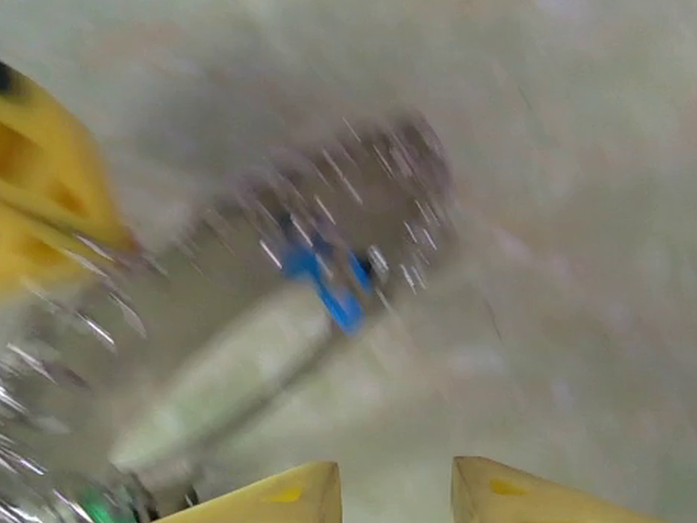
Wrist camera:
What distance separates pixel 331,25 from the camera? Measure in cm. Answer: 35.1
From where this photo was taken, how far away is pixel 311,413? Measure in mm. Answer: 252
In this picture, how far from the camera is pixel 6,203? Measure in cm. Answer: 12.1
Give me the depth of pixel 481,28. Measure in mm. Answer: 317
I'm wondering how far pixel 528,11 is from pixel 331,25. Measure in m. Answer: 0.114
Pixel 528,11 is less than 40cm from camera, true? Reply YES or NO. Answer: YES
